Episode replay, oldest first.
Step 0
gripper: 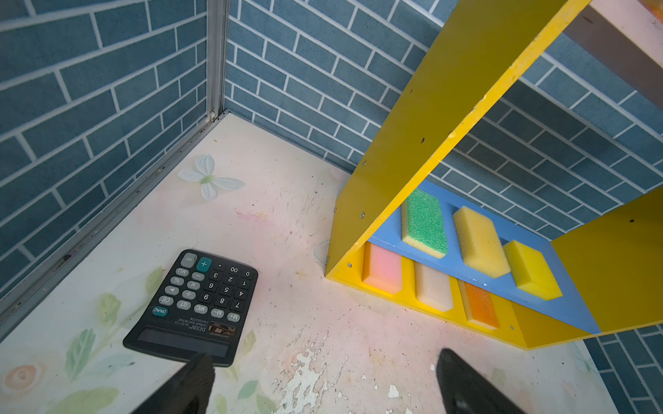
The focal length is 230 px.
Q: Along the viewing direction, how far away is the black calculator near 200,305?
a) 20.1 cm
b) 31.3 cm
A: b)
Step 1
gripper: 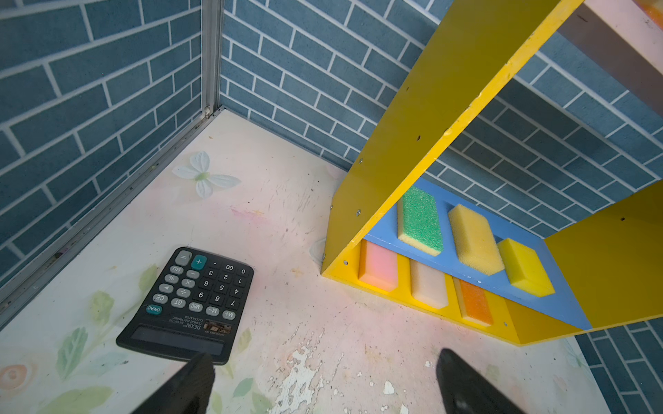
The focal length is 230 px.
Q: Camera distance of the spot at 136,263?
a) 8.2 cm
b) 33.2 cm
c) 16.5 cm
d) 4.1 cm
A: b)
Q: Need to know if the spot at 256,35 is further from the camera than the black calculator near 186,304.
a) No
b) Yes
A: b)
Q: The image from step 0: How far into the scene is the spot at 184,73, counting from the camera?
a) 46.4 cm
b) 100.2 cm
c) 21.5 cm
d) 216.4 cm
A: a)
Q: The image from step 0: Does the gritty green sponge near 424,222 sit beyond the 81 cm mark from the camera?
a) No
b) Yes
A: a)
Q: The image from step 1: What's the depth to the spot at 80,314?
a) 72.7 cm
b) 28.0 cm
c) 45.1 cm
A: b)
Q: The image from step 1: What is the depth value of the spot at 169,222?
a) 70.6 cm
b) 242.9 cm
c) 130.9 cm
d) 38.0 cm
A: d)
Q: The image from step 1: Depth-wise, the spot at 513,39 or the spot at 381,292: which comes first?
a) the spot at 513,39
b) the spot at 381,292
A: a)
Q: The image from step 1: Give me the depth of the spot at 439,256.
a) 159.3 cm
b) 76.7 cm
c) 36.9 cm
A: c)
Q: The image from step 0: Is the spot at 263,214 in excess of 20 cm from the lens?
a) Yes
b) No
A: a)
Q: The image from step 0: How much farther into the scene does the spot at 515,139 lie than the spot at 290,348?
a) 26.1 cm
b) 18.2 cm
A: b)
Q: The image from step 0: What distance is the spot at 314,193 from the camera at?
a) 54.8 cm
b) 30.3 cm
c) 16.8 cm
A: a)
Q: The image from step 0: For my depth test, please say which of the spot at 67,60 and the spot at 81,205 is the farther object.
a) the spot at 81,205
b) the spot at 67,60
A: a)
